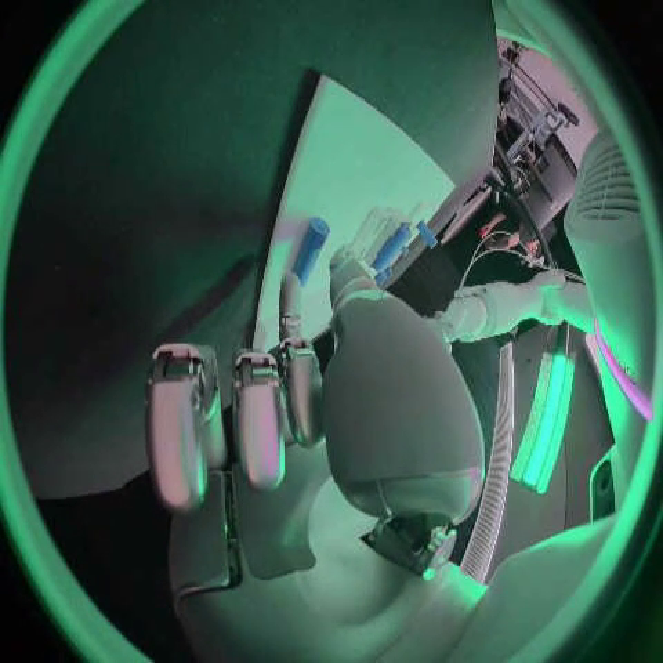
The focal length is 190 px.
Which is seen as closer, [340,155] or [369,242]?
[340,155]

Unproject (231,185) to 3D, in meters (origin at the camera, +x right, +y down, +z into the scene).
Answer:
(-0.046, -0.056, 0.073)

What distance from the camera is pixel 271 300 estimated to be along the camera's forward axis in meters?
0.171

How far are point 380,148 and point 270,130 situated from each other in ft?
0.282

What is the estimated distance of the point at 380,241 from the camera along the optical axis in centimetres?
20.5

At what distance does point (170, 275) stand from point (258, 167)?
67 millimetres

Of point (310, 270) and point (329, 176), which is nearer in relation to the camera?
point (329, 176)

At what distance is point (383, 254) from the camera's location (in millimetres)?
224

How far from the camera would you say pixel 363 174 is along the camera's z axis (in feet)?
0.401

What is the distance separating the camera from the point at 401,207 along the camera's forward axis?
0.208m

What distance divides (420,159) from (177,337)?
259mm

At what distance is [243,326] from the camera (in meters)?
0.181

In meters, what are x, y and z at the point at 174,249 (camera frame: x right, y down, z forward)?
(-0.078, -0.033, 0.073)

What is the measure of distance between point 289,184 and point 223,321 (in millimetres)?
108

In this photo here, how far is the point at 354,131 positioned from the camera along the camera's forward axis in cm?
8.7

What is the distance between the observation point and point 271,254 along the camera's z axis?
0.413 ft

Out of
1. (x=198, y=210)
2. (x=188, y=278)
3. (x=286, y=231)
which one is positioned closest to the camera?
(x=198, y=210)

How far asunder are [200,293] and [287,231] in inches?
2.71

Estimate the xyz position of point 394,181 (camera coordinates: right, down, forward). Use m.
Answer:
(0.066, -0.116, 0.152)

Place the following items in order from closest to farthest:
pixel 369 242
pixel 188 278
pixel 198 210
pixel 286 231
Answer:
1. pixel 198 210
2. pixel 188 278
3. pixel 286 231
4. pixel 369 242

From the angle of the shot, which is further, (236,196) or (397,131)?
(397,131)

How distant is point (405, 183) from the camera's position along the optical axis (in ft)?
0.545

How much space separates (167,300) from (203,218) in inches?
1.94
